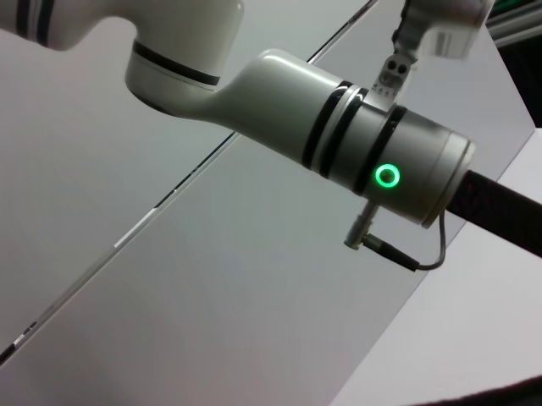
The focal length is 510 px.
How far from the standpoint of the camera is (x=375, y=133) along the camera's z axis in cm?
28.0

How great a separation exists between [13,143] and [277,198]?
1.047 feet

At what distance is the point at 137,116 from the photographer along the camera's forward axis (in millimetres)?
601

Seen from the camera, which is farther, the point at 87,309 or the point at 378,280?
the point at 378,280

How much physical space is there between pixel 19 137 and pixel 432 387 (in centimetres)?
55.9

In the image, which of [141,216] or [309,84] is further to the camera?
[141,216]

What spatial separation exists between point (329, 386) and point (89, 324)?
365 millimetres

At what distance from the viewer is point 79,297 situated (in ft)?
1.894

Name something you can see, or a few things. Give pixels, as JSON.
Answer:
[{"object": "white arm segment", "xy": [338, 135]}]

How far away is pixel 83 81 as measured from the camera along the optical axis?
56.9cm

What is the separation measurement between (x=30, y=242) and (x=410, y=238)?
1.798 feet

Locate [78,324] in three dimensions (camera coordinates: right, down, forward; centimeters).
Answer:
(-22.2, 13.5, 57.9)

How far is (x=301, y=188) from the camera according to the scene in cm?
71.1

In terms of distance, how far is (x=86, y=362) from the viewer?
586 millimetres

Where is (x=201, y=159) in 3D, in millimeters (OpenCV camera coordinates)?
(-93, -55, 630)

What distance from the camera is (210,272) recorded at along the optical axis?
0.653 metres

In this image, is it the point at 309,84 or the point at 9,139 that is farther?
the point at 9,139

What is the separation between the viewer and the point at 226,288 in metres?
0.665
